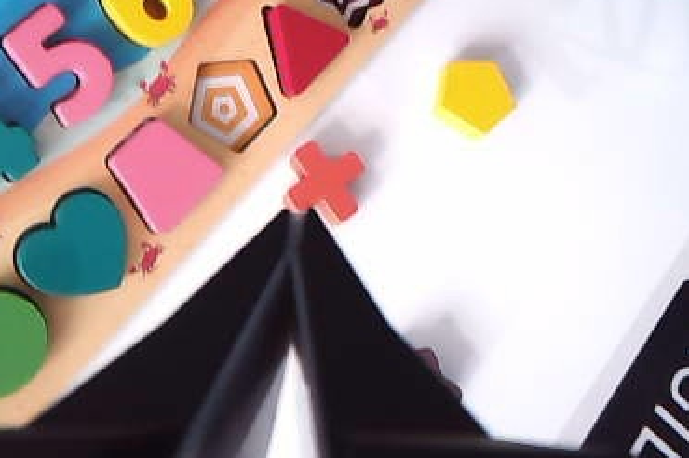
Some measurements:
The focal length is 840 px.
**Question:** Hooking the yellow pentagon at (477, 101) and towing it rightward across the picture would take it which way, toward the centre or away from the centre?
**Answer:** away from the centre

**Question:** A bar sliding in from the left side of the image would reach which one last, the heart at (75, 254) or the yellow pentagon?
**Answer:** the yellow pentagon

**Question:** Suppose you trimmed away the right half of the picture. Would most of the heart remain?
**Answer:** yes

